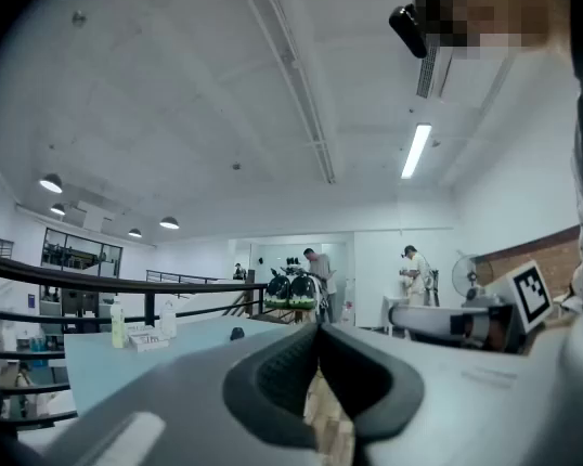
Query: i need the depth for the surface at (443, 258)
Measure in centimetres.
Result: 263.0
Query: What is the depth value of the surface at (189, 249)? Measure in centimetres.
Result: 551.8
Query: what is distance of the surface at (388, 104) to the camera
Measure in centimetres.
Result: 182.4
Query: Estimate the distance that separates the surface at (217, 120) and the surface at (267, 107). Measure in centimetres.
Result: 93.6
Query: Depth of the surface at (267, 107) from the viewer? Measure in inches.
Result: 90.7
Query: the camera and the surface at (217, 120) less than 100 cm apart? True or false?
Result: False
